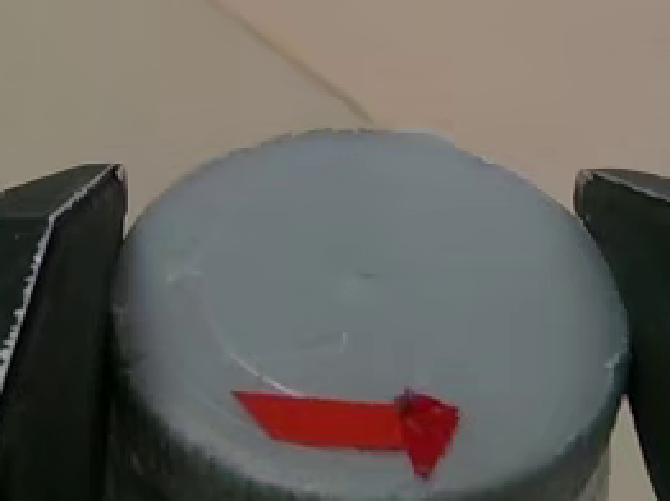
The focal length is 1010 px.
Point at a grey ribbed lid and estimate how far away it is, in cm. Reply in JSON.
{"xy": [369, 310], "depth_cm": 8.4}
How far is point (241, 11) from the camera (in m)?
0.507
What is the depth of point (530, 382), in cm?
7.9
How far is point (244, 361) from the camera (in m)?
0.080
